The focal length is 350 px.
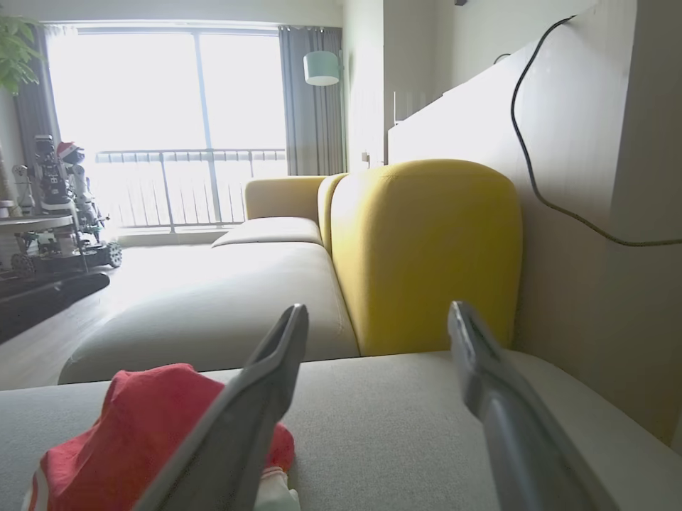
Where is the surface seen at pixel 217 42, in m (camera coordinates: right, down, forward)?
(-1.156, -2.009, 3.380)

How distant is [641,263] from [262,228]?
6.064 ft

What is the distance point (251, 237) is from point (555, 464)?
5.936 feet

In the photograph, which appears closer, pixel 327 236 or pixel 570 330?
pixel 570 330

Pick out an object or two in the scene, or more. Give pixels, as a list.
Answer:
- bright window [167,91]

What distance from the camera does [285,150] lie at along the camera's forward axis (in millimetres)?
3567

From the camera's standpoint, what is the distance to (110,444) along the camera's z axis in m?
0.213

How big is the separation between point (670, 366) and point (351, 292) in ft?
1.979

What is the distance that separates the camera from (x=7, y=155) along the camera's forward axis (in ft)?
9.346

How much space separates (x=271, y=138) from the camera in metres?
3.634

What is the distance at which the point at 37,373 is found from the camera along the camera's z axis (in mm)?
1324

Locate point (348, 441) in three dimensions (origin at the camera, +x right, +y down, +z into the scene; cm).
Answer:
(0.8, 18.9, 35.8)

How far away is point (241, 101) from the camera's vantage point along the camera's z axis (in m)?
3.529

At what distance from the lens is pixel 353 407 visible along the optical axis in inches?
16.33

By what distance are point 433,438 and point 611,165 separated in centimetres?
41.8

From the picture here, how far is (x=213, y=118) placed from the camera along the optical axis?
3.544 metres

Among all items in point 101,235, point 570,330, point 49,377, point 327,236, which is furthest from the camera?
point 101,235

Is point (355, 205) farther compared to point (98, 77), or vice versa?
point (98, 77)
